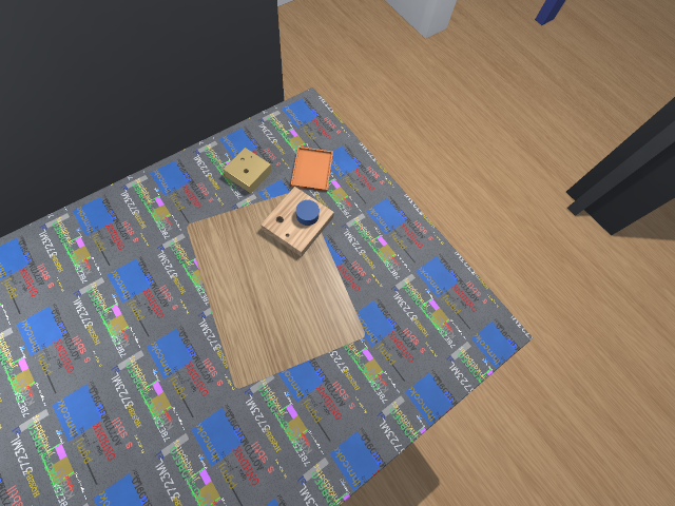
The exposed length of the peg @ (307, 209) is 25 mm.
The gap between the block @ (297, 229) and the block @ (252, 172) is 81 mm.
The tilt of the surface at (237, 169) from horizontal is 1 degree.
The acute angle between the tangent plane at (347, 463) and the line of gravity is 90 degrees.
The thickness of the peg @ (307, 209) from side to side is 52 mm.
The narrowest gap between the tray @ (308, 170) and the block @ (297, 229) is 15 mm.
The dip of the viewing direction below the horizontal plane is 67 degrees.
